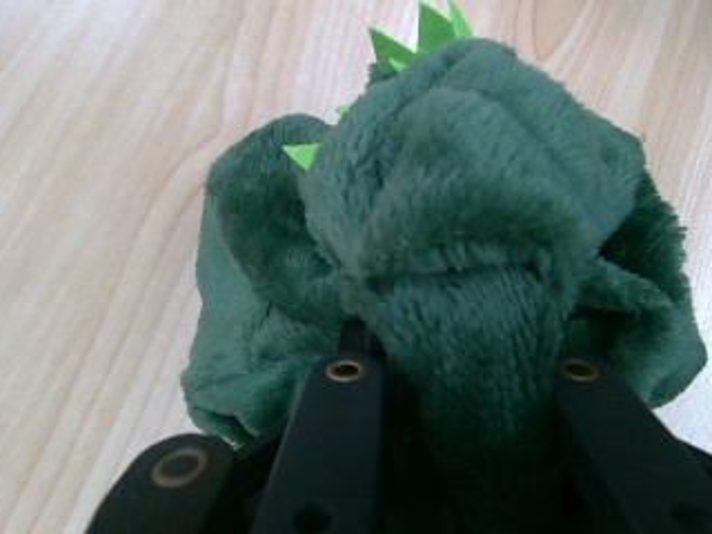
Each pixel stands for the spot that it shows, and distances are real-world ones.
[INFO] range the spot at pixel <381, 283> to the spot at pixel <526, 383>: 27 mm
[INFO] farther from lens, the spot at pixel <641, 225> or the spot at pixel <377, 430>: the spot at pixel <641, 225>
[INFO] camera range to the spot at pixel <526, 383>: 72 mm
